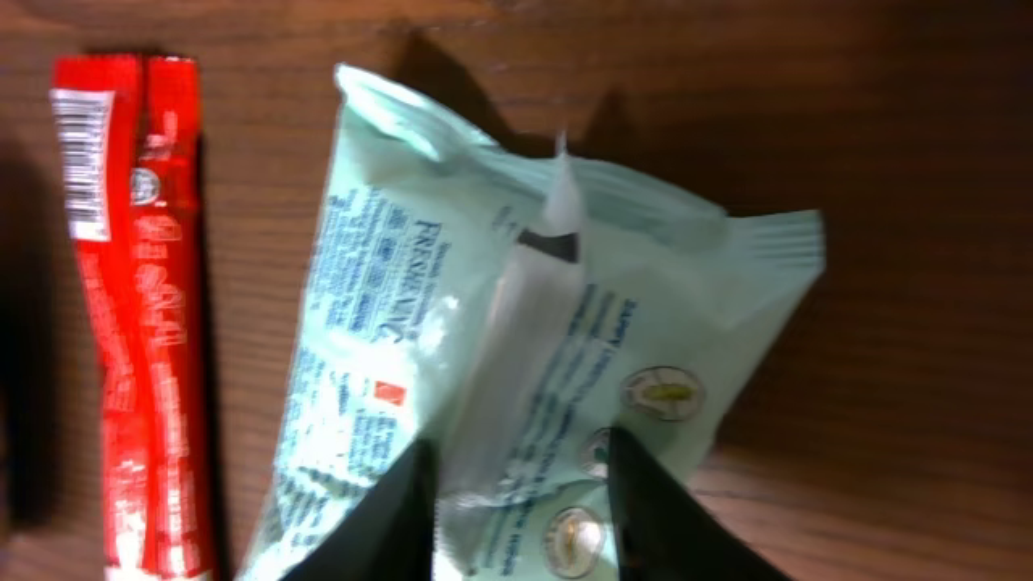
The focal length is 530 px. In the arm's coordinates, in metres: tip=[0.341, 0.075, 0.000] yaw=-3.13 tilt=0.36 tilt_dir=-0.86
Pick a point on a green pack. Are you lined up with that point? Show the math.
Green pack: at (546, 300)
Going straight down, the gripper lands at: (510, 480)
Offset right in the picture ≈ 0.008 m
Offset up in the picture ≈ 0.035 m
Picture right, in the arm's axes = (cos(yaw), sin(yaw)) = (cos(-3.13), sin(-3.13)) = (-1.000, -0.012)
Picture up, in the arm's axes = (-sin(yaw), cos(yaw)) = (0.012, -1.000)
Move = offset right × picture right + offset up × picture up = 0.008 × (-1.000, -0.012) + 0.035 × (0.012, -1.000) = (-0.008, -0.035) m
Goal = tip + move = (0.341, 0.075) + (-0.008, -0.035) = (0.333, 0.040) m
Length of the move = √((-0.008)² + (-0.035)²) = 0.036 m
Lined up (within 0.02 m)? 0.036 ≥ 0.02, so no
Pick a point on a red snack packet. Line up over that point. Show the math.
Red snack packet: at (123, 97)
Going straight down, the gripper lands at: (510, 480)
Offset right in the picture ≈ -0.086 m
Offset up in the picture ≈ 0.072 m
Picture right, in the arm's axes = (cos(yaw), sin(yaw)) = (cos(-3.13), sin(-3.13)) = (-1.000, -0.012)
Picture up, in the arm's axes = (-sin(yaw), cos(yaw)) = (0.012, -1.000)
Move = offset right × picture right + offset up × picture up = -0.086 × (-1.000, -0.012) + 0.072 × (0.012, -1.000) = (0.087, -0.071) m
Goal = tip + move = (0.341, 0.075) + (0.087, -0.071) = (0.428, 0.004) m
Length of the move = √(0.087² + (-0.071)²) = 0.112 m
Lined up to begin with (within 0.02 m)? 0.112 ≥ 0.02, so no
